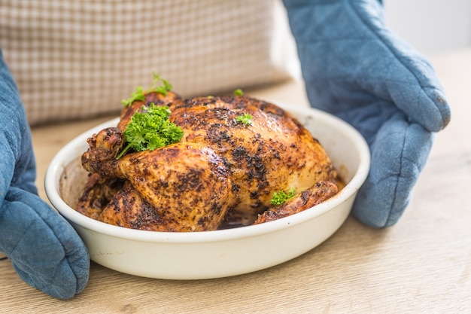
depth from camera for the fresh parsley garnish located at (150, 129)
Give it in centimetres.
74.8 cm.
How much distance separates the camera from the roasted whole chicken? Give it in centimetres.
Maybe 72.6 cm.
Given 39 cm, is the spot at (412, 108) nearer the camera than that? Answer yes or no.
No.
